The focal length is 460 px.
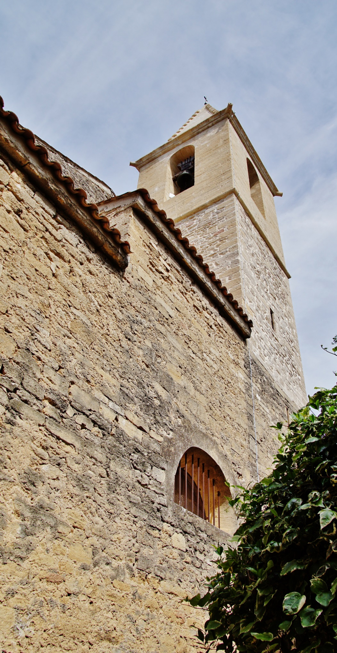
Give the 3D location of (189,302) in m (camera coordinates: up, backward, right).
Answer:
(0.26, -5.02, 0.23)

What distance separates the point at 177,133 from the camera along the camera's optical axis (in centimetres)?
1290

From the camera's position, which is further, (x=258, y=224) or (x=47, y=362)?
(x=258, y=224)

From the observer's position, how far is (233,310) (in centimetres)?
609

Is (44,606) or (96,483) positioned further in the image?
(96,483)

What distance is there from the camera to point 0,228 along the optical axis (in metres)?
2.84

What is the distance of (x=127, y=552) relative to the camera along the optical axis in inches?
115

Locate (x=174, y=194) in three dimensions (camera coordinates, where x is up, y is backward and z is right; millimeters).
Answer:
(3296, -11516, 144)

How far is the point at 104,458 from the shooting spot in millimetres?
3004

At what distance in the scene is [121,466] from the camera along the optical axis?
10.3ft

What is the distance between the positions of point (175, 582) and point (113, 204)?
3.38 meters

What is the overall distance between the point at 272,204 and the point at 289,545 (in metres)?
11.6

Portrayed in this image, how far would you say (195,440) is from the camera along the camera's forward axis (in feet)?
13.6

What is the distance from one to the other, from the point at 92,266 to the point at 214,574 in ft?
8.67

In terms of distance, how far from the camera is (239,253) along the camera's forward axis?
26.5 feet

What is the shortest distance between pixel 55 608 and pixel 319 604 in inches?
51.0

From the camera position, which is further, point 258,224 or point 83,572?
point 258,224

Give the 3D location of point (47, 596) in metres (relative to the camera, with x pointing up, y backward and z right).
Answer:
(-1.36, -2.32, -0.61)

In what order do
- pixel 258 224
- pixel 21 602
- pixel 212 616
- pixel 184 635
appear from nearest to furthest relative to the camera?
pixel 21 602, pixel 212 616, pixel 184 635, pixel 258 224

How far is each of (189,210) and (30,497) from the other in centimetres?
810

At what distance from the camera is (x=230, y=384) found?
17.3ft

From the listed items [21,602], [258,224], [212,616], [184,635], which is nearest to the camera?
[21,602]

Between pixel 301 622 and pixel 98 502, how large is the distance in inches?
51.5
